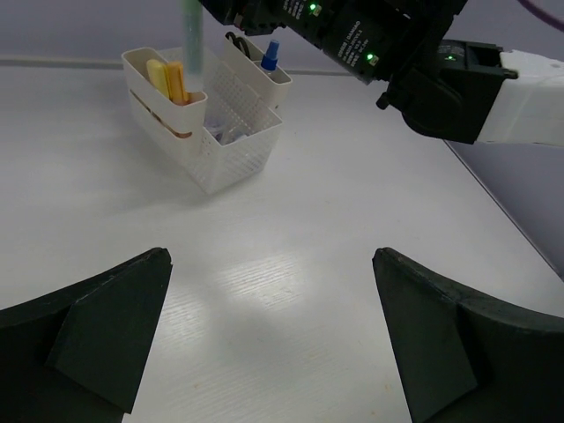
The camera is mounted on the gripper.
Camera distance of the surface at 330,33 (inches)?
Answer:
Close to 10.3 inches.
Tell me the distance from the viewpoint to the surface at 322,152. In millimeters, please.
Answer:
Depth: 653 millimeters.
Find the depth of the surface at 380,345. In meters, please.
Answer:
That's 0.459 meters.
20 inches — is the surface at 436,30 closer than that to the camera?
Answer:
yes
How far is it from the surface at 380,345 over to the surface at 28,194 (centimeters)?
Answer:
I'd say 48.5 centimeters.
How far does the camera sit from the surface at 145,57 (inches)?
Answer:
It's roughly 17.2 inches from the lens.
